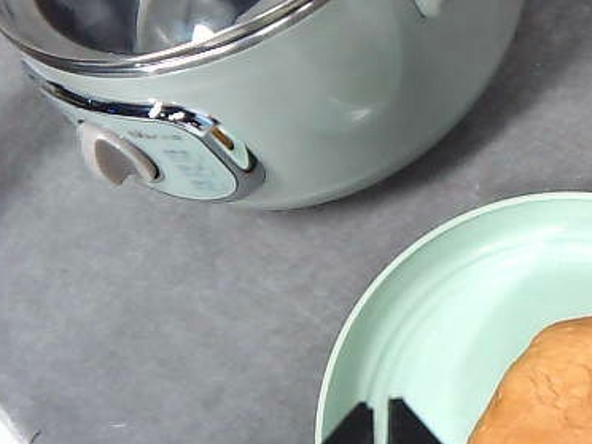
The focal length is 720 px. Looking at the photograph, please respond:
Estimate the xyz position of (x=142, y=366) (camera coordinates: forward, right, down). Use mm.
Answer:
(389, -80, 77)

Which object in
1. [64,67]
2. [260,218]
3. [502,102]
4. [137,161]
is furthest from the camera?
[260,218]

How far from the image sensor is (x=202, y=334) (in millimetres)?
382

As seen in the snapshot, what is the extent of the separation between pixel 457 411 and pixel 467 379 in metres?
0.015

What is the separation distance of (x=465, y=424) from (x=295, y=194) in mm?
132

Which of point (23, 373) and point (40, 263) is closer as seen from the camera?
point (23, 373)

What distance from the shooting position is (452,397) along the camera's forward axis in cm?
30.9

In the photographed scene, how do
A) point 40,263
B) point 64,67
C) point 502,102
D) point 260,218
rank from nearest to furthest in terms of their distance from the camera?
1. point 64,67
2. point 502,102
3. point 260,218
4. point 40,263

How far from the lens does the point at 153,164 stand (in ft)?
1.102

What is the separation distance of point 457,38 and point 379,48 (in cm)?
4.0

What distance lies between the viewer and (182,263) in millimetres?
408

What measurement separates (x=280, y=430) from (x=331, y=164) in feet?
0.420

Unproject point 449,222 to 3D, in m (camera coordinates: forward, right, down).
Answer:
(0.320, 0.069, 0.000)

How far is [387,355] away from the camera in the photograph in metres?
0.323

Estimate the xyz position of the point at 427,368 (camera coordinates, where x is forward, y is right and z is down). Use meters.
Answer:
(0.318, 0.059, 0.066)

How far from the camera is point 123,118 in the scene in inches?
12.12

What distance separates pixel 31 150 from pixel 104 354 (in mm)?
167

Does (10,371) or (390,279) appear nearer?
(390,279)

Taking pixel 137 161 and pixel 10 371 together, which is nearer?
pixel 137 161

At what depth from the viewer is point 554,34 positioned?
0.372 metres

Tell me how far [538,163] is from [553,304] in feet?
0.250

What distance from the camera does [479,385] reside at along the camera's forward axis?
30.7 cm

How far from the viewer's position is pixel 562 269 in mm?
310
